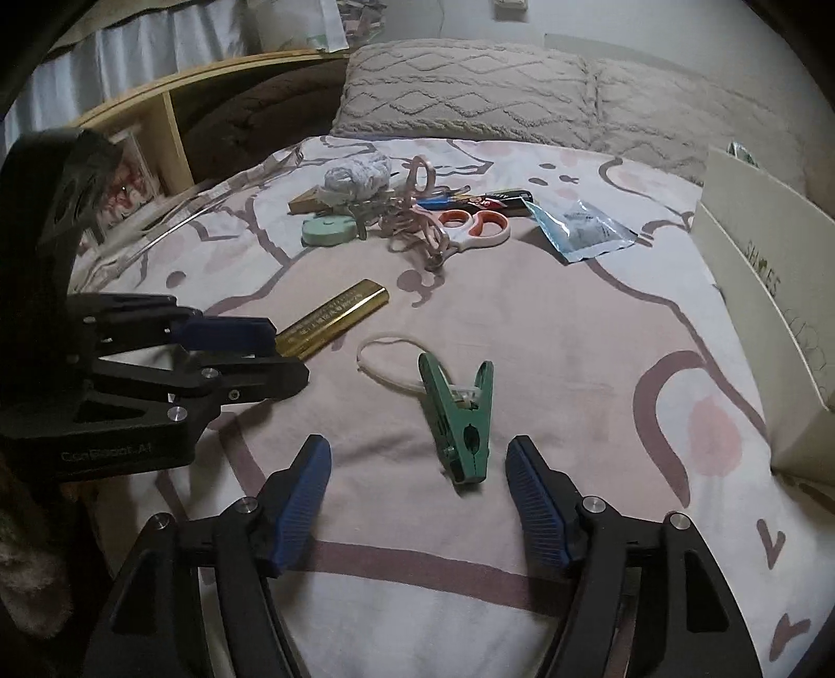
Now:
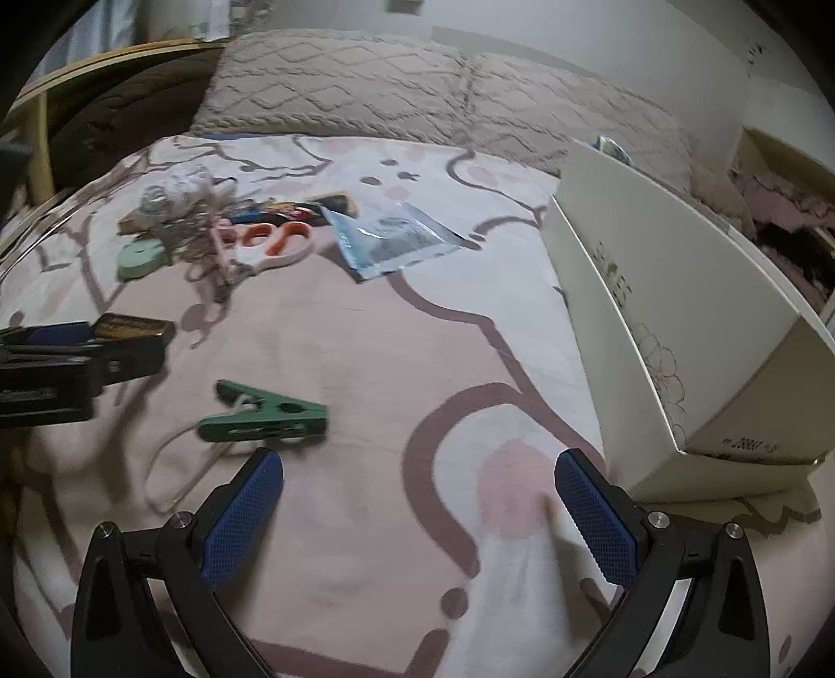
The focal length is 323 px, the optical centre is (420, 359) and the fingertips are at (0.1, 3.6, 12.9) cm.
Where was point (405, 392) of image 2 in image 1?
[627, 350]
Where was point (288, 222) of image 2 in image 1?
[480, 211]
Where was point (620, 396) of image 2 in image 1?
[777, 371]
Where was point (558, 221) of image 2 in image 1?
[708, 225]
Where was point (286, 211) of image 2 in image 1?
[476, 201]
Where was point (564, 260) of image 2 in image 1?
[717, 260]
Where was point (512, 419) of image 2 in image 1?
[705, 381]
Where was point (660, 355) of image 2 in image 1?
[806, 332]
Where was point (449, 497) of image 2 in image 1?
[668, 434]
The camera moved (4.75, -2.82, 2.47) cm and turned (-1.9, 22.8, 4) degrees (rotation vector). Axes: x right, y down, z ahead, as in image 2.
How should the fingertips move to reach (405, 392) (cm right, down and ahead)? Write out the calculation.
Same point in image 1: (627, 350)
Lens distortion: too large to triangulate
Estimated depth ≈ 14.0 cm
Right of the camera = (x - centre x) · depth / focal length = (405 - 420) · 14.0 / 323 = -0.7 cm
Down from the camera = (y - centre y) · depth / focal length = (392 - 359) · 14.0 / 323 = 1.4 cm
From the fingertips = (right, down, depth) - fingertips = (-0.7, 1.4, 14.0) - (0.1, 3.6, 12.9) = (-0.8, -2.2, 1.1) cm
Between the fingers? no
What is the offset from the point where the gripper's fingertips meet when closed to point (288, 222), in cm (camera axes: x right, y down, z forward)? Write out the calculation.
Same point in image 1: (480, 211)
Lens distortion: too large to triangulate
Estimated depth ≈ 22.7 cm
Right of the camera ≈ -10.7 cm
Down from the camera ≈ -11.0 cm
From the fingertips = (right, down, depth) - fingertips = (-10.7, -11.0, 22.7) - (0.1, 3.6, 12.9) = (-10.8, -14.6, 9.8) cm
Between the fingers? no
